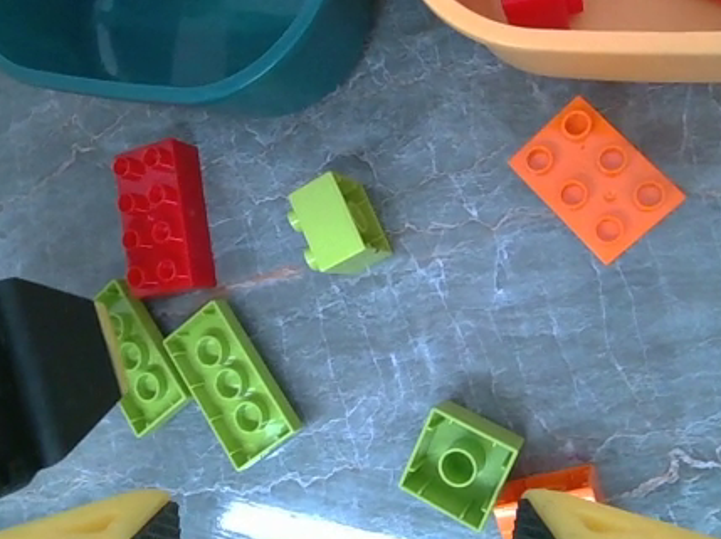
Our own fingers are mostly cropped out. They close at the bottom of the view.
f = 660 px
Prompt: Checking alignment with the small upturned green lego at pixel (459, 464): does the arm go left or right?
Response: Right

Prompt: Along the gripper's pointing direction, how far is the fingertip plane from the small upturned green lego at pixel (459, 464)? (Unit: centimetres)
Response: 11 cm

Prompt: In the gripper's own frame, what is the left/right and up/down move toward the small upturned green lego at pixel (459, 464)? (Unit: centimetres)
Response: Right 4 cm, down 9 cm

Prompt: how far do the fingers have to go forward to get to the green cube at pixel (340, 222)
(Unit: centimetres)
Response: 15 cm

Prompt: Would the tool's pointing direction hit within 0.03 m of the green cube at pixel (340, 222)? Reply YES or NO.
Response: YES

